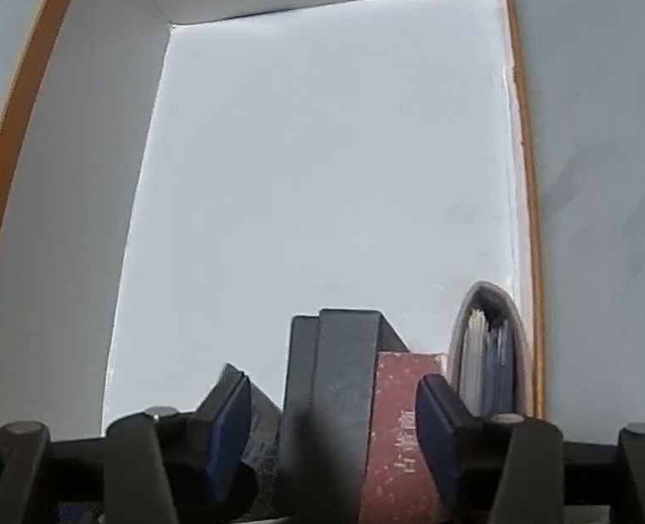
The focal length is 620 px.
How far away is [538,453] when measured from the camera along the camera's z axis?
3.33 inches

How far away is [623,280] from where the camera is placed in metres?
0.273

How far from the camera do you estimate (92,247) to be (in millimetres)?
319

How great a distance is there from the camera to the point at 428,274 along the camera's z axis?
0.978 feet

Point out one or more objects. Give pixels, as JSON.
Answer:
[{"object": "grey pouch", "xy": [486, 336]}, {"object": "black box", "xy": [337, 388]}, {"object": "red booklet", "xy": [403, 428]}]

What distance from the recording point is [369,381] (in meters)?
0.191

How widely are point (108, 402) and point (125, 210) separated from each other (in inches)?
4.30

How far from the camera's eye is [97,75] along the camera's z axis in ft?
1.045

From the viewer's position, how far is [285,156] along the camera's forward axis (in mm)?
341

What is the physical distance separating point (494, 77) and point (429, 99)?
0.038 m

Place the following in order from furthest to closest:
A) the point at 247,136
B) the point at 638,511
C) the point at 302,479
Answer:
the point at 247,136
the point at 302,479
the point at 638,511

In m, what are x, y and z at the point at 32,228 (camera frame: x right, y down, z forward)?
(-0.134, -0.014, 0.270)

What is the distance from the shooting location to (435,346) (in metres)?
0.285

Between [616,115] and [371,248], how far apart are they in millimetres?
150

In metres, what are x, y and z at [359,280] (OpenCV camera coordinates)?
(0.018, 0.009, 0.306)

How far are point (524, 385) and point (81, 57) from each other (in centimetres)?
26.9

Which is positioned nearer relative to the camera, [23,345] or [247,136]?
[23,345]

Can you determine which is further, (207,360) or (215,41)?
(215,41)
